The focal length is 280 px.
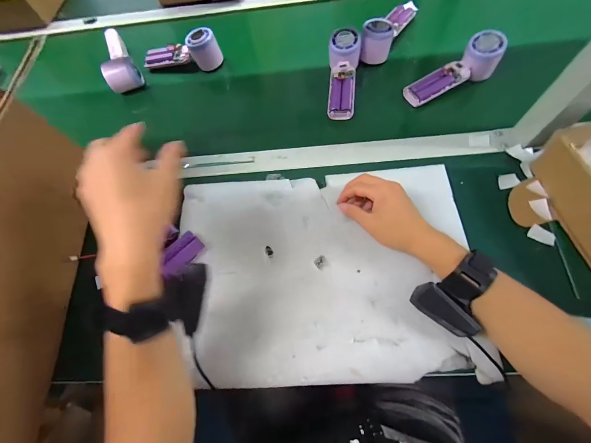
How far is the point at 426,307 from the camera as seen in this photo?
313 millimetres

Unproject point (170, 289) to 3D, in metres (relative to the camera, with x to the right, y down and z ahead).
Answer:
(-0.116, 0.063, 0.255)

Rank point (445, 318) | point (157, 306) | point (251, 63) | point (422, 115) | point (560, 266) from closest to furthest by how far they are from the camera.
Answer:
1. point (157, 306)
2. point (445, 318)
3. point (560, 266)
4. point (422, 115)
5. point (251, 63)

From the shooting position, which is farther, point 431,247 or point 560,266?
point 560,266

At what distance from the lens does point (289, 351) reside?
1.100ft

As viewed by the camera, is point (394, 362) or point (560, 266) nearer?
point (394, 362)

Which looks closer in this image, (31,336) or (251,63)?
(31,336)

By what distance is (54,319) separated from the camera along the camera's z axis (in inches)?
13.87

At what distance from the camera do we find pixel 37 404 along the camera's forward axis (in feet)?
1.08

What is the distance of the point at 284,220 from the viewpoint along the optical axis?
1.341 feet

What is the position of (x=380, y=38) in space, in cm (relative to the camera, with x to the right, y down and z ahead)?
(15.2, -32.7, 49.2)

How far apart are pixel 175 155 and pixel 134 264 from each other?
0.364 ft

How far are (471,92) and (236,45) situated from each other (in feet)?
1.99

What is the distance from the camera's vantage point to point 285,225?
1.334 ft

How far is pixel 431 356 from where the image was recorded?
0.32 meters

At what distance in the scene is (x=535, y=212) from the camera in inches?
14.66

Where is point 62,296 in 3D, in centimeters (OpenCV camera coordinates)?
(-31.0, 10.0, 36.7)

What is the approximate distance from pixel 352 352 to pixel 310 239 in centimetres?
15.4

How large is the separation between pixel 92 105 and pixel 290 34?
85.9 cm

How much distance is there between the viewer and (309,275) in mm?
379

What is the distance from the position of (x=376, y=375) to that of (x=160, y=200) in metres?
0.30

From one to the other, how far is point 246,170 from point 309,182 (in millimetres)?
111

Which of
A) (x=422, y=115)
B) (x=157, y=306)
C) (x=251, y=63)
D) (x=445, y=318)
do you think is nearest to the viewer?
(x=157, y=306)
